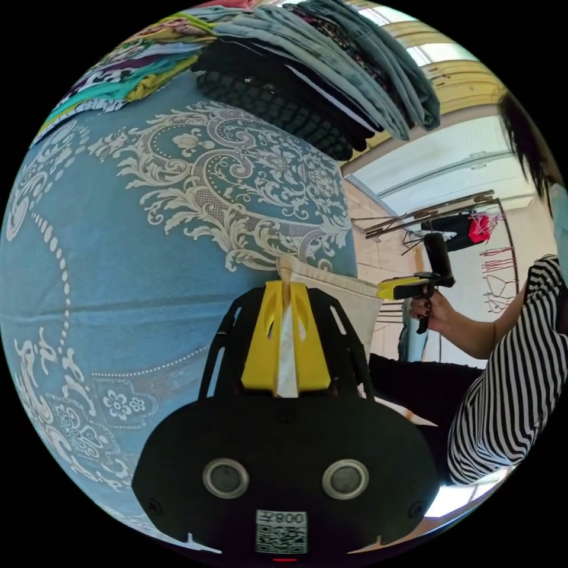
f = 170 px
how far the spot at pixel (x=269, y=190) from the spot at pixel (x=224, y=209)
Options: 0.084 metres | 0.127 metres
0.084 metres
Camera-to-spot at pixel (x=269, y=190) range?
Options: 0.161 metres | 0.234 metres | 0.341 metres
0.234 metres
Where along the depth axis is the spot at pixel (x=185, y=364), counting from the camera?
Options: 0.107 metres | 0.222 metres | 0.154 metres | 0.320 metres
0.154 metres
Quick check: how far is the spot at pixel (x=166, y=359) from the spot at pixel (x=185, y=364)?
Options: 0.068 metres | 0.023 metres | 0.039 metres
0.023 metres
